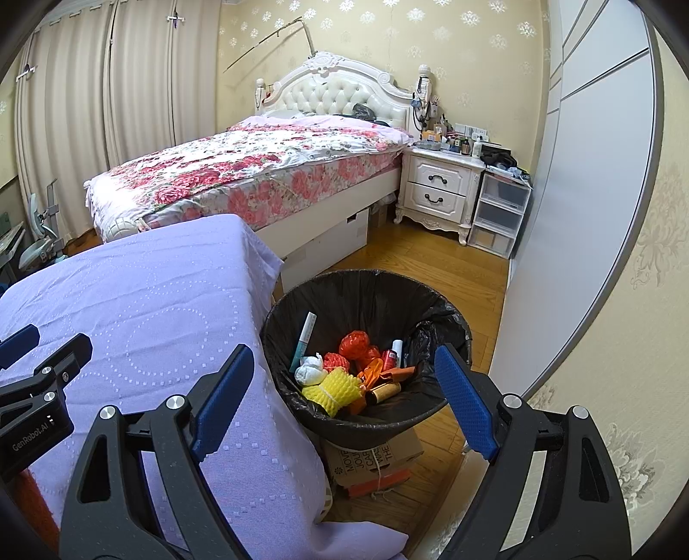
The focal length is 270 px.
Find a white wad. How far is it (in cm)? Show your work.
Pixel: (310, 372)
Endpoints: (307, 356), (313, 385)
Span in the image = sqrt((313 - 307)^2 + (385 - 356)^2) = 30 px
True span: about 4.0 cm
Depth = focal length * true span / span in the image = 270 * 4.0 / 30 = 36.0 cm
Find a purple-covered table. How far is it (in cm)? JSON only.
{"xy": [150, 301], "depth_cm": 25.1}
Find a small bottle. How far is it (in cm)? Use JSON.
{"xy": [396, 349], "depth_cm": 43.4}
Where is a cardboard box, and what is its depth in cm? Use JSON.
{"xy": [370, 461], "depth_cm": 40.7}
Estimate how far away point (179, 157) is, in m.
1.061
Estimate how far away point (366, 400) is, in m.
0.346
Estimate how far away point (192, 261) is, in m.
0.317
